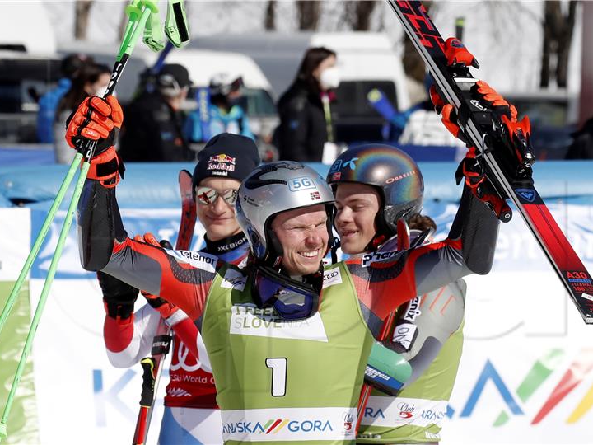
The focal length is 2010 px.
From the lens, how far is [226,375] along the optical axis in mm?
6630

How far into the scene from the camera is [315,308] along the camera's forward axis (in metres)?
6.57

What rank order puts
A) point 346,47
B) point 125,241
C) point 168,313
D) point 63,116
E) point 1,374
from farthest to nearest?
point 346,47 > point 63,116 > point 1,374 > point 168,313 > point 125,241

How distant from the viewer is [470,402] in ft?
37.8

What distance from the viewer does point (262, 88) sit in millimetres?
31596

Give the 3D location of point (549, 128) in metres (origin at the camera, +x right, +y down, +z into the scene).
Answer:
(4.65, -1.73, 36.89)

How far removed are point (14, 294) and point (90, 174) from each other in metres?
0.52

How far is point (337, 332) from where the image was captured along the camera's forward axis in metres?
6.59

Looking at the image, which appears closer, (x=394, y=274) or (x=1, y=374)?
(x=394, y=274)

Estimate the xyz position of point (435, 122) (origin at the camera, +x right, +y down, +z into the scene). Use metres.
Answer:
(1.37, -0.98, 19.79)

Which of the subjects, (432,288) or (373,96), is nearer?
(432,288)

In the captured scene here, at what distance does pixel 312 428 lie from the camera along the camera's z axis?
6480 mm

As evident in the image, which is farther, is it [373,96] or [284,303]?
[373,96]

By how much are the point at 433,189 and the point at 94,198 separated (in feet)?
20.1

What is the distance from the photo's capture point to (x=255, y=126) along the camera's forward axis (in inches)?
1222

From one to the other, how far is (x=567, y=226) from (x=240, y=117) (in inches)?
301

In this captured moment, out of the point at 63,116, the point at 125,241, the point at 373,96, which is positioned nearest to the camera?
the point at 125,241

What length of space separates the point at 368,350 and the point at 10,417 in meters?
5.02

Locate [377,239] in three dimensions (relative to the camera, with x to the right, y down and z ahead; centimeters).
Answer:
(34, 7, 837)

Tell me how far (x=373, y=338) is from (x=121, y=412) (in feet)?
15.9

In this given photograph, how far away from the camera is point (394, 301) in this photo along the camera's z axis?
6.73 metres

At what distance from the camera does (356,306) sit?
262 inches

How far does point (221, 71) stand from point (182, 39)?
24506 mm
